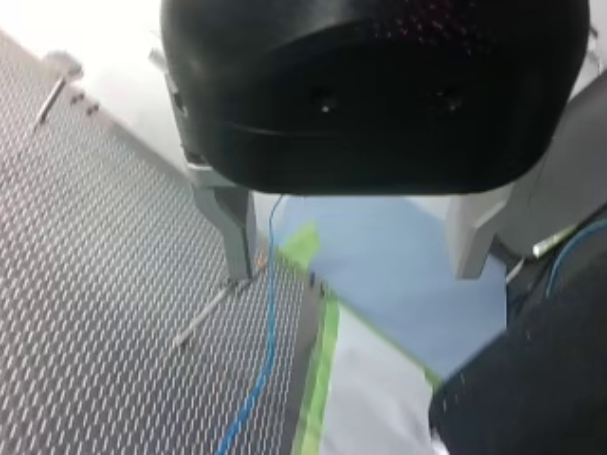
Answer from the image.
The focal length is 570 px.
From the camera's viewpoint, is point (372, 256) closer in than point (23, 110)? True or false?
False.
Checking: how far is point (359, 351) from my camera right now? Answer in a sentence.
From the viewpoint of this photo, point (359, 351) is 106.5 cm away.
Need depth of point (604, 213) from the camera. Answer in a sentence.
The depth of point (604, 213) is 146.1 cm.
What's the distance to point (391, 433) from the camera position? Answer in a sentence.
The distance between the lens and point (391, 433) is 94.7 cm.
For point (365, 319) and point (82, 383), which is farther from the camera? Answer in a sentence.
Of point (365, 319) and point (82, 383), the one with the larger depth is point (365, 319).
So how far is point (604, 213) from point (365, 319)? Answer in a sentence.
A string stretched from point (604, 213) to point (365, 319) would measure 70.9 cm.
